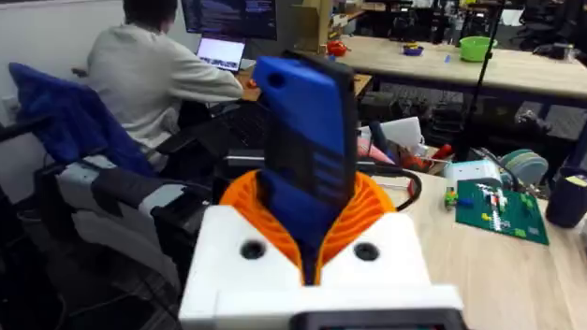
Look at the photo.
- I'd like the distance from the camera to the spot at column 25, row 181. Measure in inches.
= 79.8
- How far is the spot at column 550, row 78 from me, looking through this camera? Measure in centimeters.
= 181.3
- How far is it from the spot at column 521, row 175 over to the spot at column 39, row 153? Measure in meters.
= 2.433
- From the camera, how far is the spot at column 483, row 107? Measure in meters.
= 2.174
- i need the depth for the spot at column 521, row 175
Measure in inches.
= 36.8
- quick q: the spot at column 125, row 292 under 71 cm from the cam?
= No
